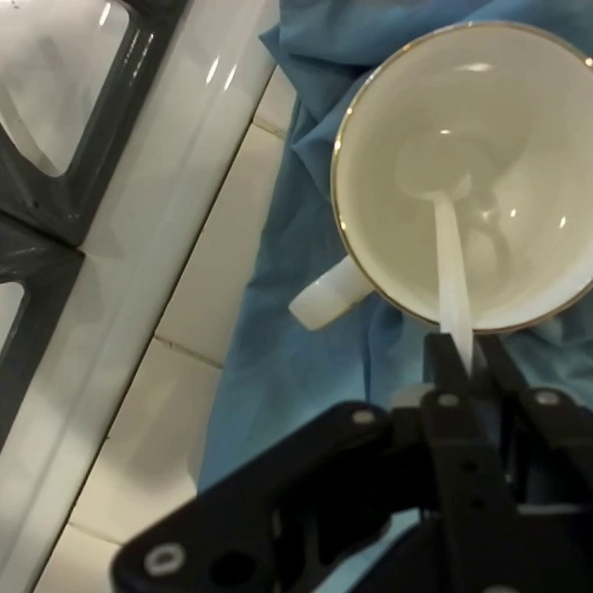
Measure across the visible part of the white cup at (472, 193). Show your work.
Real size: about 9.1 cm
Edge pixels: (392, 302), (578, 51)
Size in pixels = sqrt((578 - 392)^2 + (302 - 51)^2) = 312 px
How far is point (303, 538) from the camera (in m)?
0.102
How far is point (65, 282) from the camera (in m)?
0.292
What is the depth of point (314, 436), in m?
0.114
